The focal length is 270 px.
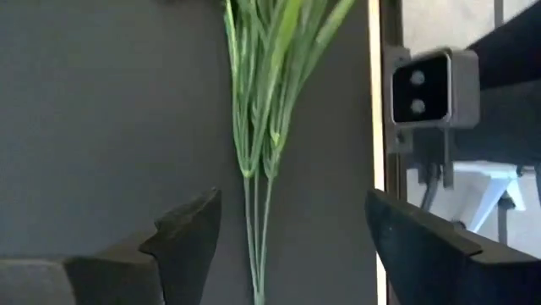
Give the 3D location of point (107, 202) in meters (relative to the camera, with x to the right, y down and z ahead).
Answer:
(-0.088, 0.026, 0.145)

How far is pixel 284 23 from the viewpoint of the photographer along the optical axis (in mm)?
148

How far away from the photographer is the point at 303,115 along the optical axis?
0.181m

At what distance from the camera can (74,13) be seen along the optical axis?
0.454 ft

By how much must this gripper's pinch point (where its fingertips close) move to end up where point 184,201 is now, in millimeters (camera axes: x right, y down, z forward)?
(-61, 8, 48)

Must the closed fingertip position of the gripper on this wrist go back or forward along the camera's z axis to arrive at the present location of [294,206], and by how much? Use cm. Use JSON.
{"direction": "forward", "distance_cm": 7.1}

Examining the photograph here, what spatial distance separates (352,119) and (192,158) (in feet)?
0.368

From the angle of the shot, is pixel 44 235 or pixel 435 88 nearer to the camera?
pixel 44 235

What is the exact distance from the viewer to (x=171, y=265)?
62 mm

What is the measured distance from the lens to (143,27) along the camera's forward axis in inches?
5.86

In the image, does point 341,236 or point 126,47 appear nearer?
point 126,47

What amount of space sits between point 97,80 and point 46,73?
0.022m

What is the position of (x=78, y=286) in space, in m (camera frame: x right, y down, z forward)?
(-0.025, 0.017, 0.036)

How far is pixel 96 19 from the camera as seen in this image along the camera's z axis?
0.465 ft

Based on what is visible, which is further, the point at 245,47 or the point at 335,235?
the point at 335,235

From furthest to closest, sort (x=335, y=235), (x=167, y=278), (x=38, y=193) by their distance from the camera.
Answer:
(x=335, y=235)
(x=38, y=193)
(x=167, y=278)

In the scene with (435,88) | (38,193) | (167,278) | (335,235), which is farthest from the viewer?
(335,235)

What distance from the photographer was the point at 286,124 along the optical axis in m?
0.161

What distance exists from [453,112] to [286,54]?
10.2 centimetres

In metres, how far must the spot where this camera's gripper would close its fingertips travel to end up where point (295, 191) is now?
0.071

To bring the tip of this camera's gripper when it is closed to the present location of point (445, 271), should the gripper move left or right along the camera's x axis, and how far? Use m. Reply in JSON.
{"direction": "right", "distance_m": 0.031}

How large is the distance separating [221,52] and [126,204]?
102 millimetres

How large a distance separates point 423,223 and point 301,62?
0.114m

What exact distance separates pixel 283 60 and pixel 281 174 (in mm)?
70

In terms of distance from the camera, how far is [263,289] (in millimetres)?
172

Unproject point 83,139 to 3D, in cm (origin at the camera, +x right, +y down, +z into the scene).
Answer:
(-9.8, -0.8, 14.1)

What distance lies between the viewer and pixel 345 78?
0.629 ft
